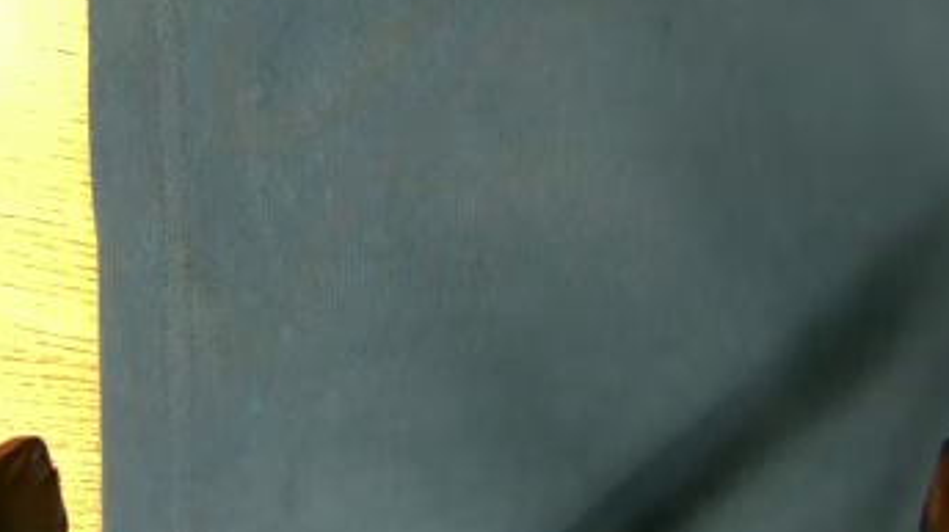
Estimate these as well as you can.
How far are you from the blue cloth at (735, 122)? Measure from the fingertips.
0.16 meters
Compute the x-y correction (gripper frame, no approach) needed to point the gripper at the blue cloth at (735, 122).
0.06 meters right, then 0.02 meters down
